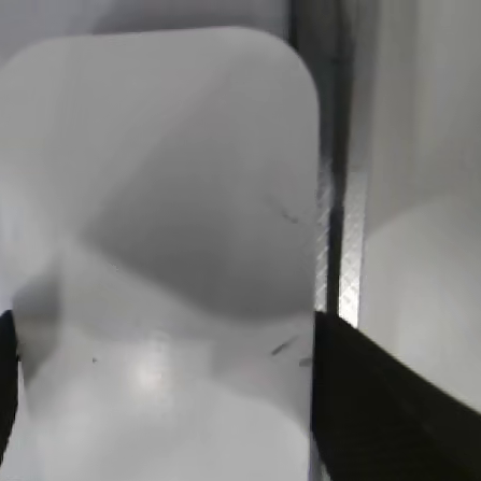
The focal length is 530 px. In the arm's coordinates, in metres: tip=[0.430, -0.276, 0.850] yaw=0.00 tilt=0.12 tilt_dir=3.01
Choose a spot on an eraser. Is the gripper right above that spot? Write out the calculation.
Eraser: at (161, 160)
Spot straight below the gripper: (158, 349)
Offset right in the image ≈ 0.000 m
Offset up in the image ≈ 0.044 m
Image right, in the arm's axes = (cos(yaw), sin(yaw)) = (cos(0.00), sin(0.00)) = (1.000, 0.000)
Image up, in the arm's axes = (-sin(yaw), cos(yaw)) = (0.000, 1.000)
Move = offset right × image right + offset up × image up = 0.000 × (1.000, 0.000) + 0.044 × (0.000, 1.000) = (0.000, 0.044) m
New position = tip + move = (0.430, -0.276) + (0.000, 0.044) = (0.430, -0.232) m
Length of the move = √(0.000² + 0.044²) = 0.044 m
Lined up (within 0.02 m)? 0.044 ≥ 0.02, so no
